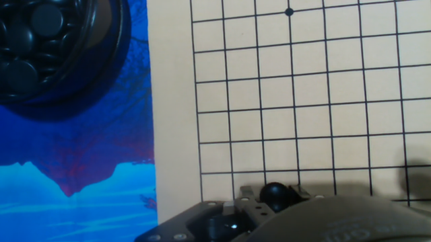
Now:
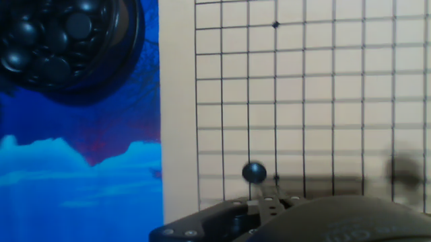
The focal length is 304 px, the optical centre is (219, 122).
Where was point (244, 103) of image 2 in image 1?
[256, 108]
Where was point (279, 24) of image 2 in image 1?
[293, 11]
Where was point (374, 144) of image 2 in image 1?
[419, 152]
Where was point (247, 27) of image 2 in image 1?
[255, 17]
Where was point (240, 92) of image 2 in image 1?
[251, 95]
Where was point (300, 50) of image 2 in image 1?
[321, 40]
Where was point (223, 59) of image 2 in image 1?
[228, 56]
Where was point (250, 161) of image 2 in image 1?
[266, 181]
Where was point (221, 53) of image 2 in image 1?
[225, 49]
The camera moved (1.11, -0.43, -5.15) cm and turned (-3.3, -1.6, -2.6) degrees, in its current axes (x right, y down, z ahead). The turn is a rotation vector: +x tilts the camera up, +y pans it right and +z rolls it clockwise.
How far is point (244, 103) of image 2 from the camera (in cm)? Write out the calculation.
Match in image 1: (256, 108)
Lens distortion: small
Corrected for the turn = (256, 108) rotated by (3.3, 1.6, 2.6) degrees = (266, 92)
Disparity in x = 266 − 244 = 22 px
Pixels from centre = 266 − 219 = 47 px
Depth = (focal length × move right − pixels from centre × move ahead) ÷ disparity = (304 × 1.11 − 47 × (-5.15)) ÷ 22 = (337.44 − (-242.05)) ÷ 22 = 579.49 ÷ 22 = 26.3 cm
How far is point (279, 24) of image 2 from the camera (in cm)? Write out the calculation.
Match in image 1: (293, 11)
Lens distortion: small
Corrected for the turn = (293, 11) rotated by (3.3, 1.6, 2.6) degrees = (309, -6)
Disparity in x = 309 − 279 = 30 px
Pixels from centre = 309 − 219 = 90 px
Depth = (focal length × move right − pixels from centre × move ahead) ÷ disparity = (304 × 1.11 − 90 × (-5.15)) ÷ 30 = (337.44 − (-463.5)) ÷ 30 = 800.94 ÷ 30 = 26.7 cm
